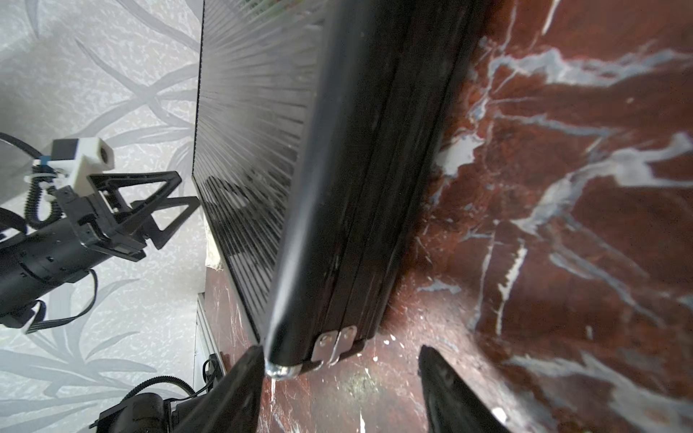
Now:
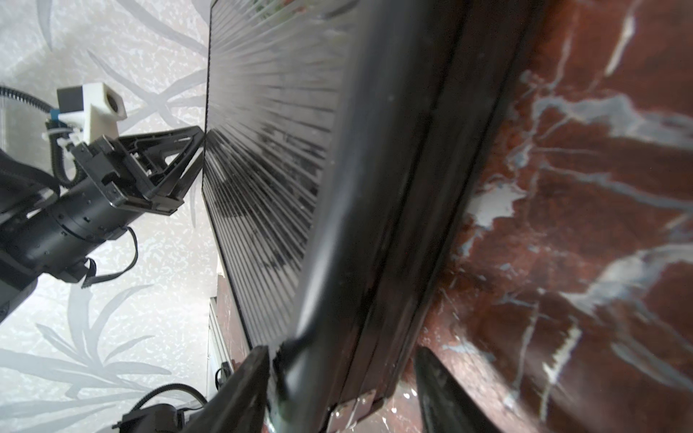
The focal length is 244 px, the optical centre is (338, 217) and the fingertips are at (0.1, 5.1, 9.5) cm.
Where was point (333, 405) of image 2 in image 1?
[316, 334]
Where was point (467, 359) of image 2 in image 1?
[438, 296]
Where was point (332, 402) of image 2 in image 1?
[317, 329]
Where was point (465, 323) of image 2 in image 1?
[436, 264]
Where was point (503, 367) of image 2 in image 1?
[467, 295]
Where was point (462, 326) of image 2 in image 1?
[433, 267]
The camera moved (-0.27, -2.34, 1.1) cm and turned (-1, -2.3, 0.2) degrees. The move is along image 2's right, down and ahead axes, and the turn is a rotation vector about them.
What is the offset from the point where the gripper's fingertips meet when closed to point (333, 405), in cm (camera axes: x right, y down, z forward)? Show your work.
Match in image 1: (316, 334)
Lens distortion: small
Corrected for the turn = (316, 334) rotated by (1, 2.3, -0.2) degrees = (326, 329)
Disparity in y = 329 - 405 = -76 px
Pixels from centre = 329 - 217 = 112 px
Depth = (focal length · move down - pixels from centre · move ahead) / disparity = (244 · (-2.34) - 112 · 1.1) / (-76) = (-570.96 - 123.2) / (-76) = -694.16 / (-76) = 9.1 cm
Right of the camera ≈ -0.2 cm
Down from the camera ≈ 6.6 cm
From the fingertips = (right, down, depth) - fingertips = (-0.2, 6.6, 9.1) - (0.1, 5.1, 9.5) = (-0.3, 1.5, -0.4) cm
Is that point where the fingertips would close? maybe
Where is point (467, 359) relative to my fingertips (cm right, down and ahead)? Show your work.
Match in image 1: (438, 296)
Lens distortion: small
Corrected for the turn = (438, 296) rotated by (1, 2.3, -0.2) degrees = (449, 292)
Disparity in y = 292 - 359 = -67 px
Pixels from centre = 292 - 217 = 75 px
Depth = (focal length · move down - pixels from centre · move ahead) / disparity = (244 · (-2.34) - 75 · 1.1) / (-67) = (-570.96 - 82.5) / (-67) = -653.46 / (-67) = 9.8 cm
Right of the camera ≈ 5.2 cm
Down from the camera ≈ 5.3 cm
From the fingertips = (right, down, depth) - fingertips = (5.2, 5.3, 9.8) - (0.1, 5.1, 9.5) = (5.1, 0.2, 0.3) cm
Is that point where the fingertips would close? no
